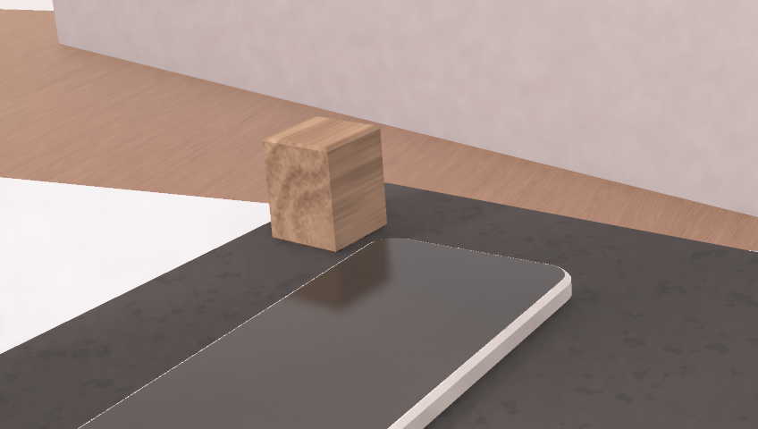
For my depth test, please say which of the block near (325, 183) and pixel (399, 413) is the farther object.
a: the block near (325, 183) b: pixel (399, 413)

a

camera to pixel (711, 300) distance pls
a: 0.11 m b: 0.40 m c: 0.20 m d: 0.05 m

b

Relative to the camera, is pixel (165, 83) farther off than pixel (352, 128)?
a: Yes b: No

a

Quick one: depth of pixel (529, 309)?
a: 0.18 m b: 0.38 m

b

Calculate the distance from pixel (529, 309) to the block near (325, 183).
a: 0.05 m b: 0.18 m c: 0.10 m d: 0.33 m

c

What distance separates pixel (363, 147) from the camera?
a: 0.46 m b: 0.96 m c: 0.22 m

a

